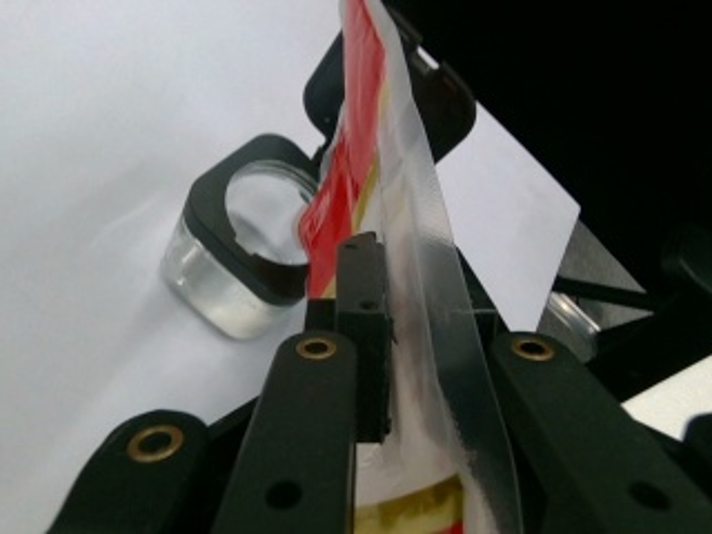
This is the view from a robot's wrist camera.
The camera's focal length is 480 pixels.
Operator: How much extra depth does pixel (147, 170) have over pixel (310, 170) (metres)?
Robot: 0.043 meters
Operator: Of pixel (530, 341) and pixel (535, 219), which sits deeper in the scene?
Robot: pixel (535, 219)
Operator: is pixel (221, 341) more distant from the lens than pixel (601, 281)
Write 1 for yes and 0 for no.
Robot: 0
